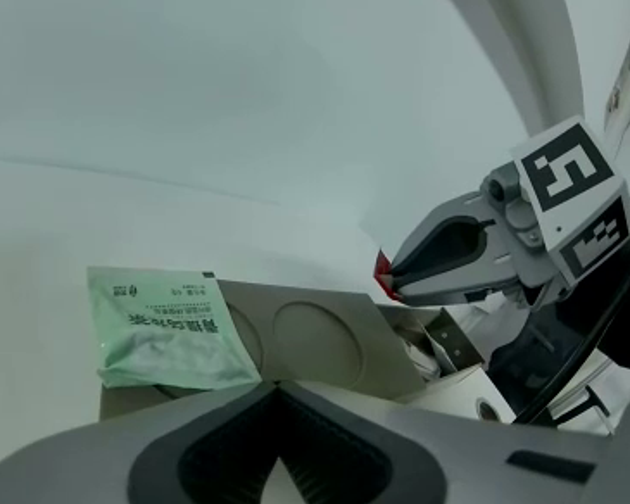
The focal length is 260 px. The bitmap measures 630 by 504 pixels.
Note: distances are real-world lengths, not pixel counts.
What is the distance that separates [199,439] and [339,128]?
21.05 inches

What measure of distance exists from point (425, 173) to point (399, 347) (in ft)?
1.95

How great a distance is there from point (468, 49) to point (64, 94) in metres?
0.81

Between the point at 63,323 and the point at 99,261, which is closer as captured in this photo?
the point at 63,323

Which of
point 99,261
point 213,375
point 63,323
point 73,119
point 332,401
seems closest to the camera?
point 332,401

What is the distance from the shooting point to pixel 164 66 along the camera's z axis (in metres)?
0.29

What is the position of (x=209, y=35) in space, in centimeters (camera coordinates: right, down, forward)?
(-14.1, -31.7, 29.4)

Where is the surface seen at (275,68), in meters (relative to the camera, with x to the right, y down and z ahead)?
(-0.056, -0.299, 0.369)

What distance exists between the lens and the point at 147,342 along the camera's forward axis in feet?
0.38

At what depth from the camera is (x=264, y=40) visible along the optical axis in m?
0.33

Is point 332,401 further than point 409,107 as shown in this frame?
No

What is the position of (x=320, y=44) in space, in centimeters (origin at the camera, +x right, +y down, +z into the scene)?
(1.9, -34.8, 37.4)

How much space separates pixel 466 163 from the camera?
754 mm

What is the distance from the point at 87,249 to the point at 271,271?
0.23 meters

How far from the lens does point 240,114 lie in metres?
0.39

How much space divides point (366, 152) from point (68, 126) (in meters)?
0.56

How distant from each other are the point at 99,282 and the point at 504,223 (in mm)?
284

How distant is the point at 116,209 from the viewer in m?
0.28

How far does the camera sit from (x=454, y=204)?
229mm

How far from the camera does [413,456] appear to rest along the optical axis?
0.171ft

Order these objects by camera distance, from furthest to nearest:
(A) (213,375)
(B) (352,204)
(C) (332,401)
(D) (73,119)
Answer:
(B) (352,204) > (D) (73,119) > (A) (213,375) > (C) (332,401)

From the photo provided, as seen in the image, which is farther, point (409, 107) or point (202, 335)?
point (409, 107)

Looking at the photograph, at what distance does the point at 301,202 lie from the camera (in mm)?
568
